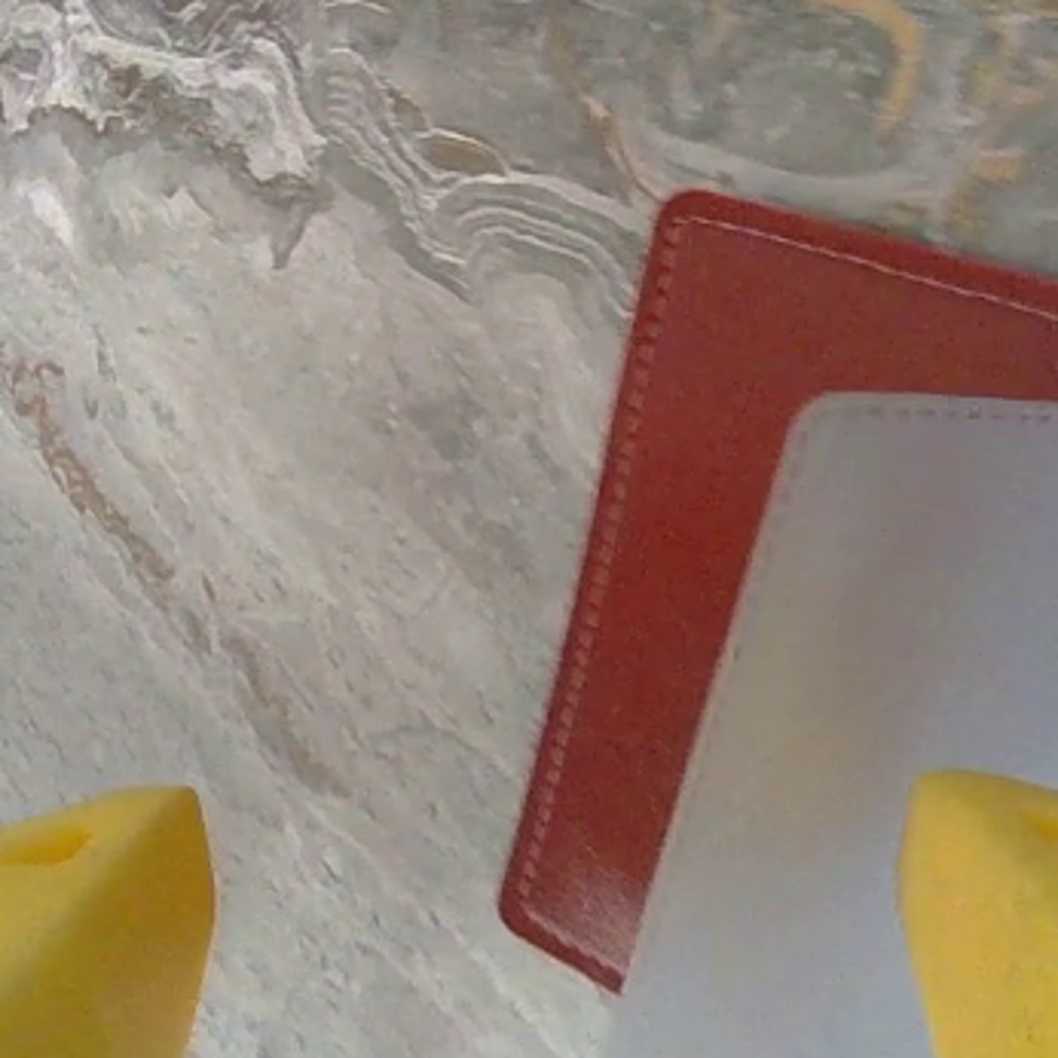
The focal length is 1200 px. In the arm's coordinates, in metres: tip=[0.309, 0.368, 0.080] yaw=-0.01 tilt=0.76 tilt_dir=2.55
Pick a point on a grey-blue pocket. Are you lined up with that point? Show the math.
Grey-blue pocket: at (1028, 628)
Where the gripper would land if lowered straight down: (858, 665)
Gap right in the image ~ 0.019 m
Gap up in the image ~ 0.006 m
Image right, in the arm's axes = (cos(yaw), sin(yaw)) = (cos(-0.01), sin(-0.01)) = (1.000, -0.010)
Image up, in the arm's axes = (-sin(yaw), cos(yaw)) = (0.010, 1.000)
Move = gap right * image right + gap up * image up = 0.019 * (1.000, -0.010) + 0.006 * (0.010, 1.000) = (0.019, 0.006) m
Target = tip + move = (0.309, 0.368) + (0.019, 0.006) = (0.328, 0.374) m
Distance to move = sqrt(0.019**2 + 0.006**2) = 0.01992 m
Lined up (within 0.02 m)? 0.01992 < 0.02, so yes
